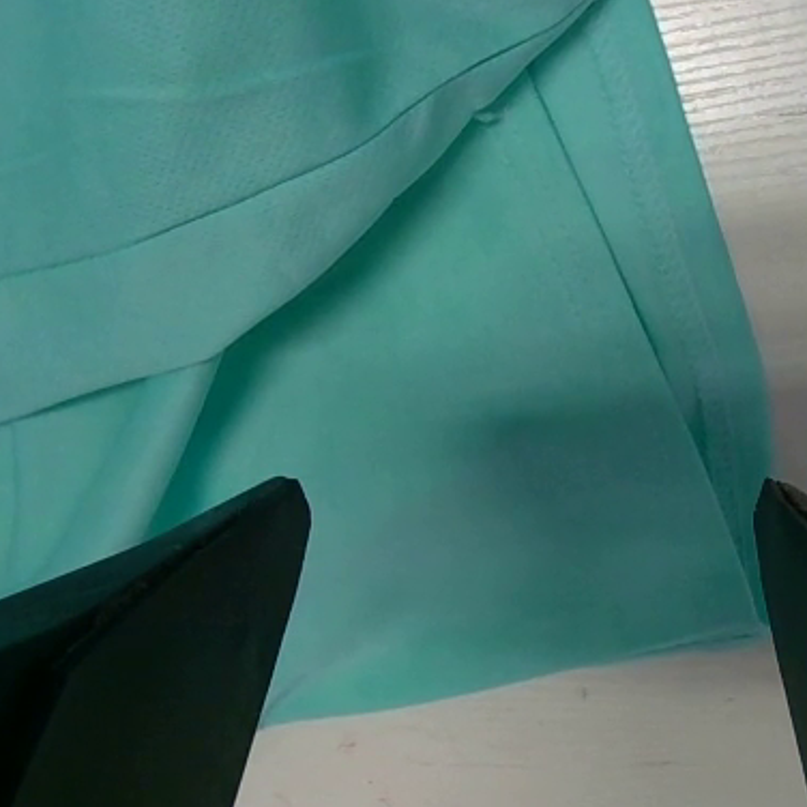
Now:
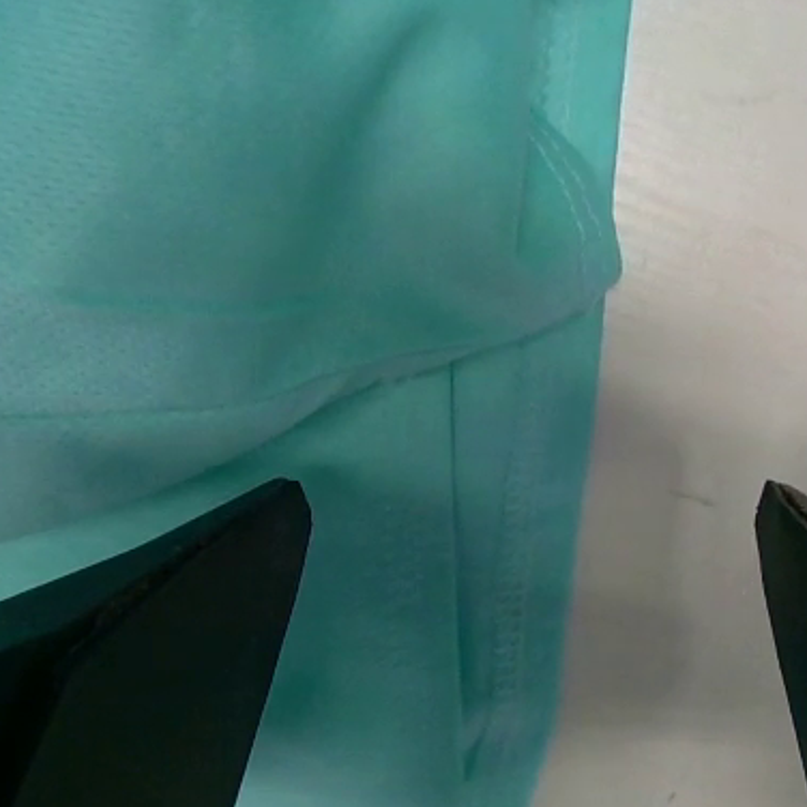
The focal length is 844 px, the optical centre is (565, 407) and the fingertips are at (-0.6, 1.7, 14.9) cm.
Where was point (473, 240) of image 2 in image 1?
out of view
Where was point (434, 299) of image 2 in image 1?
[469, 16]
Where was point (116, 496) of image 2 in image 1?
[313, 259]
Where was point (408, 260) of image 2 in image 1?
out of view
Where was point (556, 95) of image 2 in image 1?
out of view
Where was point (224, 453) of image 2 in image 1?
[373, 199]
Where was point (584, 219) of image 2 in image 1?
out of view
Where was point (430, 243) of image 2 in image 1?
out of view
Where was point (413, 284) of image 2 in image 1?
[443, 8]
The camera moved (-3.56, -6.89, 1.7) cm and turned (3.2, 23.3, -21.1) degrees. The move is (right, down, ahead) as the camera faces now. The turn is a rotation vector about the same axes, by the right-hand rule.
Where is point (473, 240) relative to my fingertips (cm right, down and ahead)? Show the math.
Same point in image 1: out of view, so can't triangulate
Depth by eye ≈ 14.2 cm
Right of the camera = (x − centre x) × depth ÷ focal length = (473 − 565) × 14.2 ÷ 844 = -1.5 cm
Down from the camera = (y − centre y) × depth ÷ focal length = (240 − 407) × 14.2 ÷ 844 = -2.8 cm
From the fingertips = (right, down, depth) − fingertips = (-1.5, -2.8, 14.2) − (-0.6, 1.7, 14.9) = (-0.9, -4.5, -0.7) cm
Between the fingers? no
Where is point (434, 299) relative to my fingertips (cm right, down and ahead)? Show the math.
Same point in image 1: (469, 16)
Lens distortion: small
With the camera's turn undone = (469, 16) rotated by (-3.2, -23.3, 21.1) degrees = (261, -39)
Disparity in y = -39 − 299 = -338 px
Pixels from centre = -39 − 407 = -446 px
Depth = (focal length × move down − pixels from centre × move ahead) ÷ disparity = (844 × (-6.89) − (-446) × 1.7) ÷ (-338) = (-5815.16 − (-758.2)) ÷ (-338) = -5056.96 ÷ (-338) = 15.0 cm
Right of the camera = (x − centre x) × depth ÷ focal length = (434 − 565) × 15.0 ÷ 844 = -2.3 cm
Down from the camera = (y − centre y) × depth ÷ focal length = (299 − 407) × 15.0 ÷ 844 = -1.9 cm
From the fingertips = (right, down, depth) − fingertips = (-2.3, -1.9, 15.0) − (-0.6, 1.7, 14.9) = (-1.7, -3.6, 0.1) cm
Between the fingers? no
